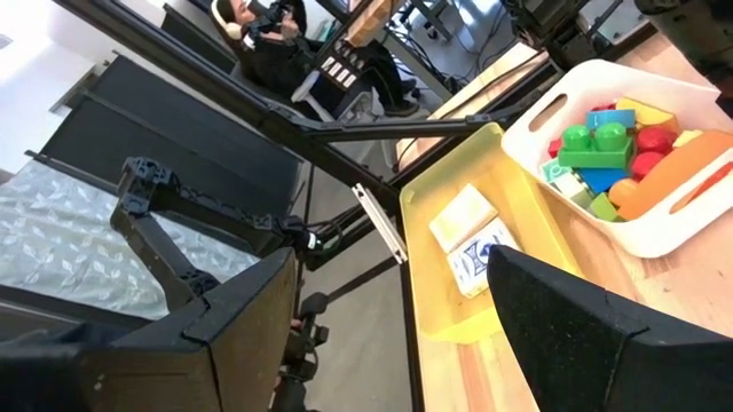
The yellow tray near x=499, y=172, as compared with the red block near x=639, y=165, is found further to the left in the image.
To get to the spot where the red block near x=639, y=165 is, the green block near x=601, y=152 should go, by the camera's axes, 2.4 centimetres to the right, 1.5 centimetres down and 2.1 centimetres back.
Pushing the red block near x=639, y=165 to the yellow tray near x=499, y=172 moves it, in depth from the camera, farther
